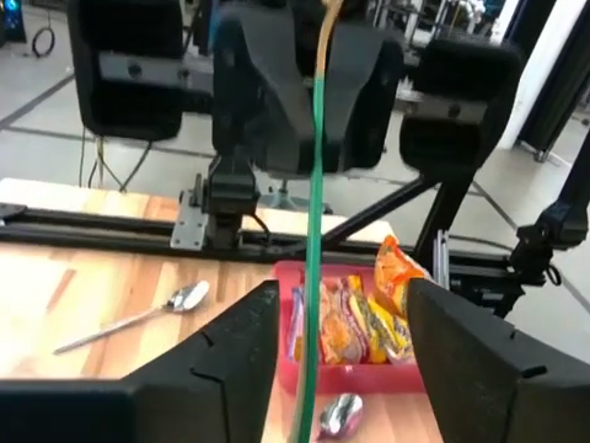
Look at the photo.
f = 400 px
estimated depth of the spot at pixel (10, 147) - 261 cm
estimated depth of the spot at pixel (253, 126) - 16 cm
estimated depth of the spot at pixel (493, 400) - 6 cm
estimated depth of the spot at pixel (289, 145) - 12 cm
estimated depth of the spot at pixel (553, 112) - 372 cm
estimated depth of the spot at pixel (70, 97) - 343 cm
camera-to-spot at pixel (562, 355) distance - 6 cm
